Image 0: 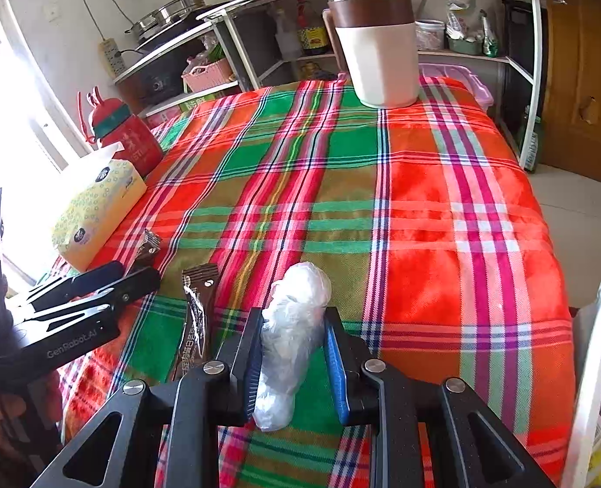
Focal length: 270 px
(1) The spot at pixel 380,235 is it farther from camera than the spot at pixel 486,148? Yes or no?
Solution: No.
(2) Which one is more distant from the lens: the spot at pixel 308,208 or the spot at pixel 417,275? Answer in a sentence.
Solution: The spot at pixel 308,208 is further away.
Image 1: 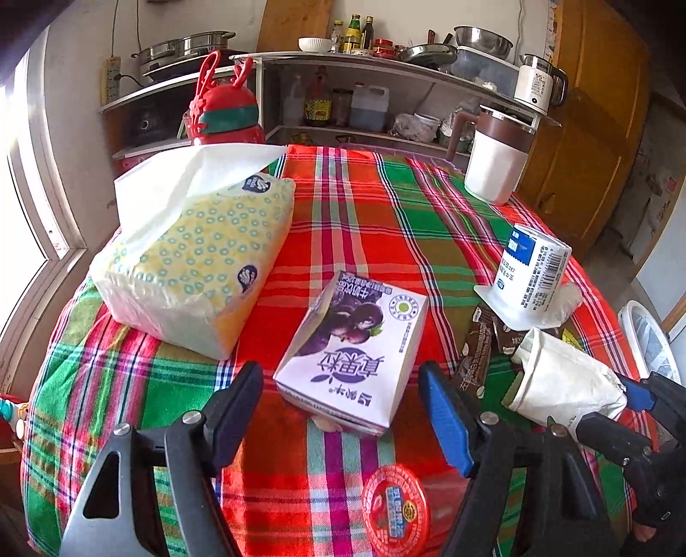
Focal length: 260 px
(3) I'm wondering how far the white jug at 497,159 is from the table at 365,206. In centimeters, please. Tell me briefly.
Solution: Straight line: 20.5 centimetres.
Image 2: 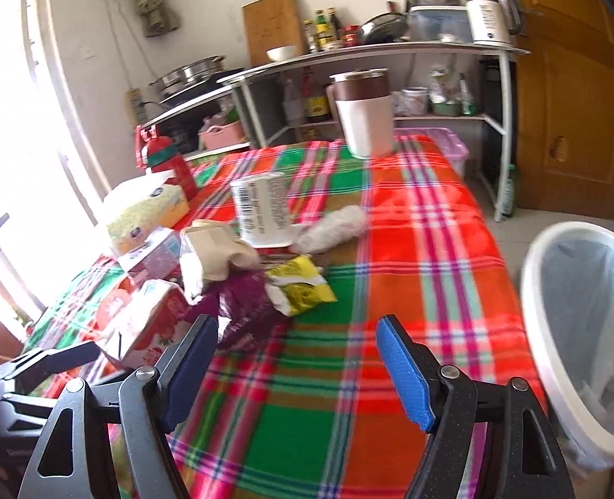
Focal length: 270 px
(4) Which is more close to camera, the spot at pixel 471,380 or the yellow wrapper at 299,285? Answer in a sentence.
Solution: The spot at pixel 471,380 is closer to the camera.
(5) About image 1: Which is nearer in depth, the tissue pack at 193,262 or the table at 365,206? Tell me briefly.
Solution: the tissue pack
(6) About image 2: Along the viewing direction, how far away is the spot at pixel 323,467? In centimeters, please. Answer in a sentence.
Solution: That's 10.1 centimetres.
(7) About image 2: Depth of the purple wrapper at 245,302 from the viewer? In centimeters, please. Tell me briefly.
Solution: 14.3 centimetres.
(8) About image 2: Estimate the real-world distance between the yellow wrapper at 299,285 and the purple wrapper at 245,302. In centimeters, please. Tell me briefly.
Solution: Roughly 5.1 centimetres in a straight line.
